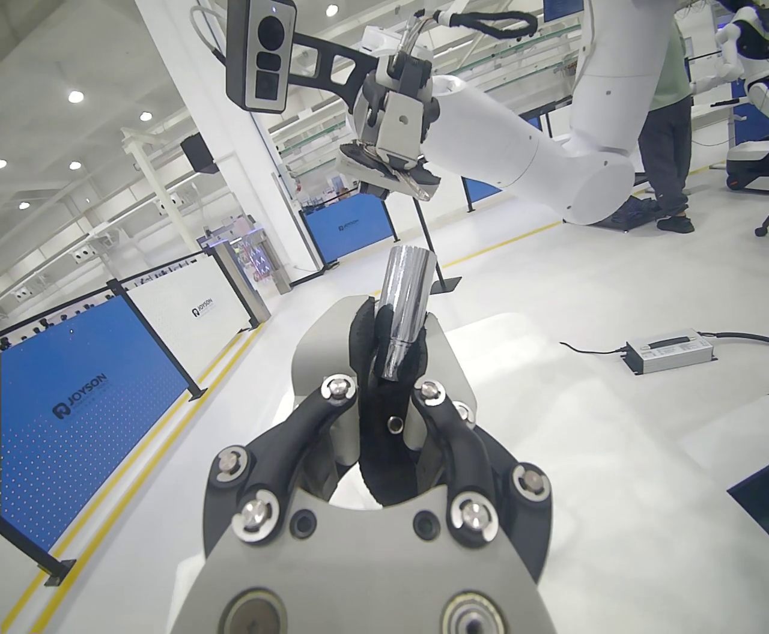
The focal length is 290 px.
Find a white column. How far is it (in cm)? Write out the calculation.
Pixel: (231, 132)
Edges: (207, 145), (254, 120)
Size in pixels = √((254 - 207)² + (145 - 120)²) = 53 px
Physical size ≈ 77.9 cm
Depth = focal length · physical size / size in pixels = 290 · 77.9 / 53 = 426.2 cm
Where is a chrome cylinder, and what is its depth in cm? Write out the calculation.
Pixel: (410, 274)
Edges: (387, 380), (416, 247)
Size in pixels = √((416 - 387)² + (380 - 247)²) = 136 px
Physical size ≈ 5.1 cm
Depth = focal length · physical size / size in pixels = 290 · 5.1 / 136 = 10.9 cm
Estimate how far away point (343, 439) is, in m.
0.088
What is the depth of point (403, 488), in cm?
10.6
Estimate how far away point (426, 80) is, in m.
0.166
